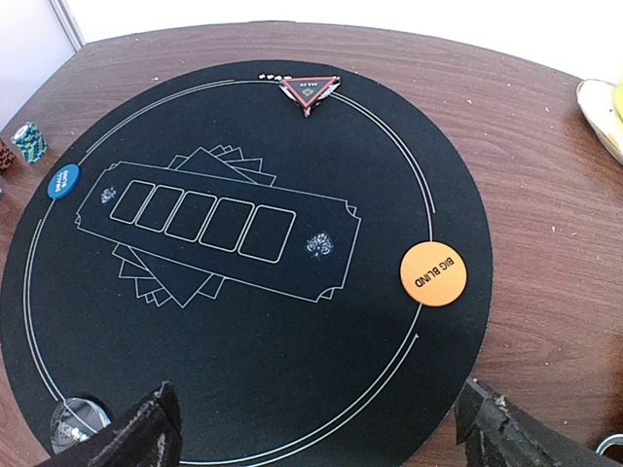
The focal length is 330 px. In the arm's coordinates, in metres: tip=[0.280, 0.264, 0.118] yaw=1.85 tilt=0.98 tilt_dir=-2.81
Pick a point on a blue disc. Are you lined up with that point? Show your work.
Blue disc: at (65, 179)
Spot straight below the gripper: (335, 412)
Error right in the image ≈ -0.296 m
Error up in the image ≈ 0.211 m
Image right, in the arm's axes = (cos(yaw), sin(yaw)) = (cos(1.85), sin(1.85)) = (-0.276, 0.961)
Image up, in the arm's axes = (-sin(yaw), cos(yaw)) = (-0.961, -0.276)
Move = error right · image right + error up · image up = -0.296 · (-0.276, 0.961) + 0.211 · (-0.961, -0.276) = (-0.121, -0.343) m
Goal = tip + move = (0.280, 0.264) + (-0.121, -0.343) = (0.159, -0.079) m
Distance to move = √((-0.121)² + (-0.343)²) = 0.364 m
Lined up (within 0.02 m)? 0.364 ≥ 0.02, so no
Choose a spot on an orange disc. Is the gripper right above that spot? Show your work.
Orange disc: at (433, 272)
Spot straight below the gripper: (335, 412)
Error right in the image ≈ 0.072 m
Error up in the image ≈ 0.089 m
Image right, in the arm's axes = (cos(yaw), sin(yaw)) = (cos(1.85), sin(1.85)) = (-0.276, 0.961)
Image up, in the arm's axes = (-sin(yaw), cos(yaw)) = (-0.961, -0.276)
Move = error right · image right + error up · image up = 0.072 · (-0.276, 0.961) + 0.089 · (-0.961, -0.276) = (-0.105, 0.045) m
Goal = tip + move = (0.280, 0.264) + (-0.105, 0.045) = (0.175, 0.309) m
Distance to move = √((-0.105)² + 0.045²) = 0.114 m
Lined up (within 0.02 m)? 0.114 ≥ 0.02, so no
